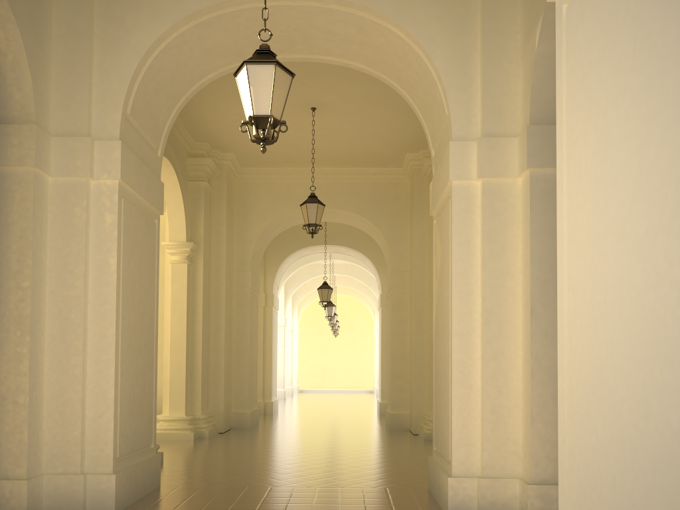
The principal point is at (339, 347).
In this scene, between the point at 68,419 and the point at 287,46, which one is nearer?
the point at 68,419

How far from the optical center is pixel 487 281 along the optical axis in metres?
6.10

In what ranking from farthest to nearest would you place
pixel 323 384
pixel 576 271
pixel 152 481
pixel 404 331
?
1. pixel 323 384
2. pixel 404 331
3. pixel 152 481
4. pixel 576 271

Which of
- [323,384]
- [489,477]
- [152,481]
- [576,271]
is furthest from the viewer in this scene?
[323,384]

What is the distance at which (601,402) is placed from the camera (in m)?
2.54

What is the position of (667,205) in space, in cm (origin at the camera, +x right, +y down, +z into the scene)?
(114, -50, 203)

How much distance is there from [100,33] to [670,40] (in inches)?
244

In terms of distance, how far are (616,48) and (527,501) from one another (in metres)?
4.33

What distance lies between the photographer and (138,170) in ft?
22.3

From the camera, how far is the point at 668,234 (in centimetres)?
202

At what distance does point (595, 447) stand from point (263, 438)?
10.6 m

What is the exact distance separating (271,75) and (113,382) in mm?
3554

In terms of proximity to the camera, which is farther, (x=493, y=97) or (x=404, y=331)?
(x=404, y=331)

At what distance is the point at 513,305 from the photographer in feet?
20.0

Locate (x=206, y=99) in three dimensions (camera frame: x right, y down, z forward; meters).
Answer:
(-2.51, -4.68, 10.97)

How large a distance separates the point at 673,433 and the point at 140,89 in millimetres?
6574

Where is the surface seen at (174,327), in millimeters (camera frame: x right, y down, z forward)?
(-3587, -436, 12642)

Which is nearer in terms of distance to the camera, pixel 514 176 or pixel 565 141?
pixel 565 141

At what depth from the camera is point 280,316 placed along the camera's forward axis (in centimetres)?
2833

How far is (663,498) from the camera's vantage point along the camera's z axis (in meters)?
2.04

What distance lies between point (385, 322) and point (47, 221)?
13851mm

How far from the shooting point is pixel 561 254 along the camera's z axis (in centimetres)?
303

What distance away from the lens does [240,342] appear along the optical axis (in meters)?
14.7
